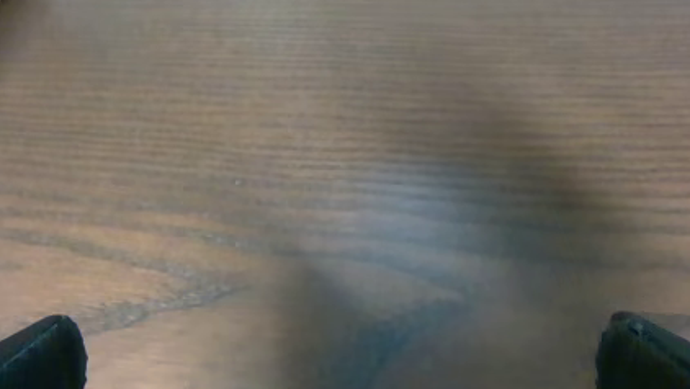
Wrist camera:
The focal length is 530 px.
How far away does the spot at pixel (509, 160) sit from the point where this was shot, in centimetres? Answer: Approximately 21.8 cm.
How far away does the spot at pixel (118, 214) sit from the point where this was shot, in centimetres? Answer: Approximately 21.1 cm.
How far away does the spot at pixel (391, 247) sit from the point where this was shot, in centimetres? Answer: Approximately 20.3 cm.
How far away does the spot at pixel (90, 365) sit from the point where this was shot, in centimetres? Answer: Approximately 18.5 cm.
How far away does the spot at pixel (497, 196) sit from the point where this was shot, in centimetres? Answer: Approximately 21.1 cm.
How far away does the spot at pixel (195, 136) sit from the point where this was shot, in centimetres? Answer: Approximately 22.7 cm.
